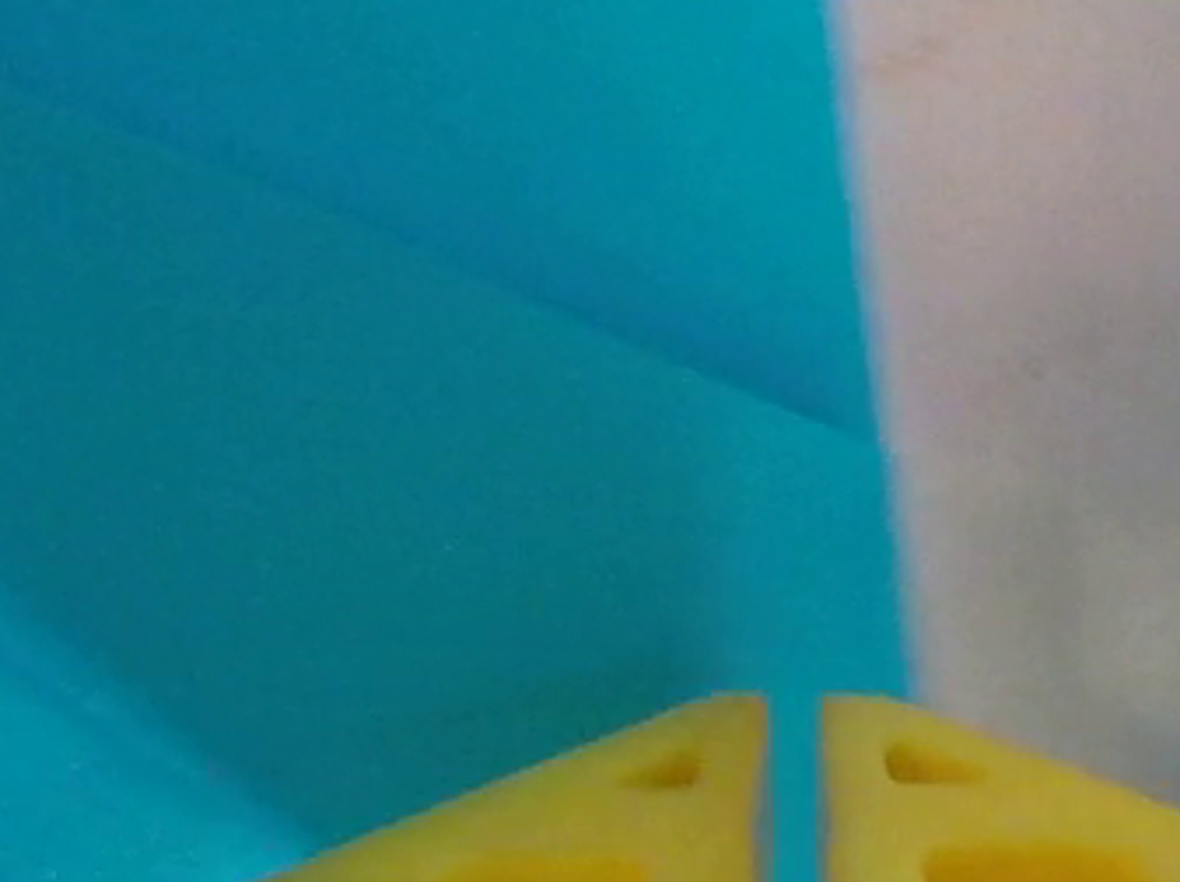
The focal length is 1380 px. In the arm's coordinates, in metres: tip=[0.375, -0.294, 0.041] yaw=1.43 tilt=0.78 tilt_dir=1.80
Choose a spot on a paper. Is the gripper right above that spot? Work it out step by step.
Paper: at (278, 292)
Where the gripper would land: (609, 658)
Offset right in the picture ≈ -0.024 m
Offset up in the picture ≈ 0.034 m
Picture right, in the arm's axes = (cos(yaw), sin(yaw)) = (cos(1.43), sin(1.43)) = (0.140, 0.990)
Picture up, in the arm's axes = (-sin(yaw), cos(yaw)) = (-0.990, 0.140)
Move = offset right × picture right + offset up × picture up = -0.024 × (0.140, 0.990) + 0.034 × (-0.990, 0.140) = (-0.037, -0.019) m
Goal = tip + move = (0.375, -0.294) + (-0.037, -0.019) = (0.338, -0.313) m
Distance to move = √((-0.037)² + (-0.019)²) = 0.042 m
Lined up (within 0.02 m)? 0.042 ≥ 0.02, so no
